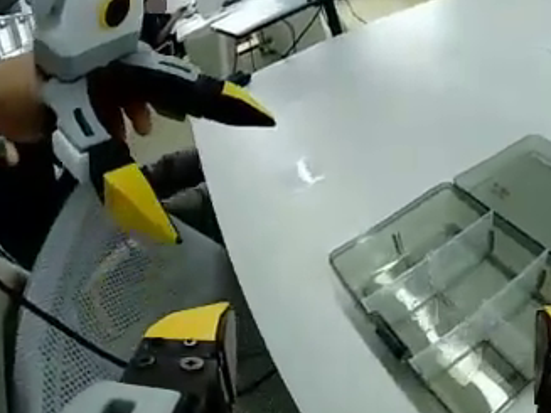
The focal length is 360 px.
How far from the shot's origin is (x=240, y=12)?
1.006 m

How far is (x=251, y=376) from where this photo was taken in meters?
0.279

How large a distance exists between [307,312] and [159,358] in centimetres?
21.3

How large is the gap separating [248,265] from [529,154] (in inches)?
11.69

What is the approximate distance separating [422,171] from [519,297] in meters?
0.189

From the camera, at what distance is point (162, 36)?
3.220 meters

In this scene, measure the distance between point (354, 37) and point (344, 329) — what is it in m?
0.701

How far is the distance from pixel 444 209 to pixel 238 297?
0.710ft

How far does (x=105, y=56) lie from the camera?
208mm

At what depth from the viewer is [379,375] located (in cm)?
22.4

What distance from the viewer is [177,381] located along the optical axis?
81 millimetres

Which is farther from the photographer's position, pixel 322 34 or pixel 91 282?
pixel 322 34

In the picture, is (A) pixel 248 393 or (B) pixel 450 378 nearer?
(B) pixel 450 378

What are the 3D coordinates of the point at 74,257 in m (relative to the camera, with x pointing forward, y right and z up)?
(0.243, -0.158, -0.043)

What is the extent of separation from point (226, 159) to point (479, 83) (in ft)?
1.286

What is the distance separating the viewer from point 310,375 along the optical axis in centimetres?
24.7

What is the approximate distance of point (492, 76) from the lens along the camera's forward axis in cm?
42.3

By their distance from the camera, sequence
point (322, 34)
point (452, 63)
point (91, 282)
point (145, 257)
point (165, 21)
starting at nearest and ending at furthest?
1. point (91, 282)
2. point (145, 257)
3. point (452, 63)
4. point (322, 34)
5. point (165, 21)

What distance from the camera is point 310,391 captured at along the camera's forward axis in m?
0.237

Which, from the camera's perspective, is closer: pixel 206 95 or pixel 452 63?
pixel 206 95

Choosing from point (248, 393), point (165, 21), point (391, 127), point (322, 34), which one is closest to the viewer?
point (248, 393)

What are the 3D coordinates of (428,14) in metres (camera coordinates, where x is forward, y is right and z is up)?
(0.722, 0.360, 0.473)

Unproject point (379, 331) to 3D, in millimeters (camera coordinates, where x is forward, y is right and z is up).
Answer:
(210, 62, -81)
